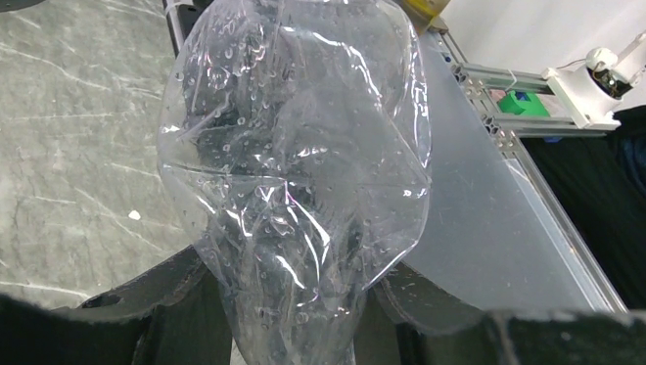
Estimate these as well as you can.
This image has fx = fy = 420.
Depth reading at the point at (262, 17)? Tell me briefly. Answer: It's about 8.2 centimetres away.
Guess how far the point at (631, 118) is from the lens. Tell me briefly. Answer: 91.7 centimetres, roughly.
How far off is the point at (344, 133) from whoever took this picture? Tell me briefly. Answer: Estimated at 8.4 centimetres.
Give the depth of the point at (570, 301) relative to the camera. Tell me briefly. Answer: Estimated at 59.3 centimetres.
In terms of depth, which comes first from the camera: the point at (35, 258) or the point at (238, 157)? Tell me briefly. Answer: Looks like the point at (238, 157).
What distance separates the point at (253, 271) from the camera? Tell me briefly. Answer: 8.4 centimetres or so.
